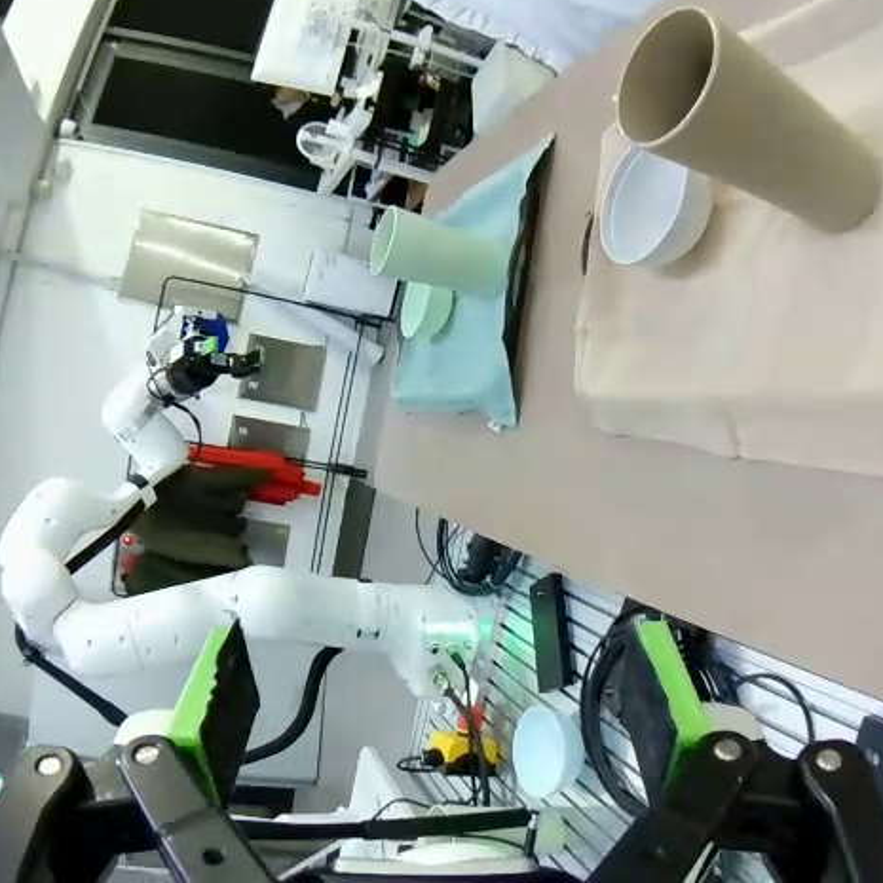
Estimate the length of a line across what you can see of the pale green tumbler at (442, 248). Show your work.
True size: about 7.2 cm
Edge pixels: (433, 283), (448, 227)
Size in the image = sqrt((448 - 433)^2 + (283 - 227)^2) = 58 px
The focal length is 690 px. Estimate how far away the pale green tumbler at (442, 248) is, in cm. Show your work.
Distance = focal length * true size / size in the image = 690 * 7.2 / 58 = 85.7 cm
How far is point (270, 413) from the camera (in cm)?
431.5
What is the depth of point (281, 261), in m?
4.251
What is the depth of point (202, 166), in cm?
400.5
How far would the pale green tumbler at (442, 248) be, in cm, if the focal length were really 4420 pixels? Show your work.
Distance = focal length * true size / size in the image = 4420 * 7.2 / 58 = 548.7 cm
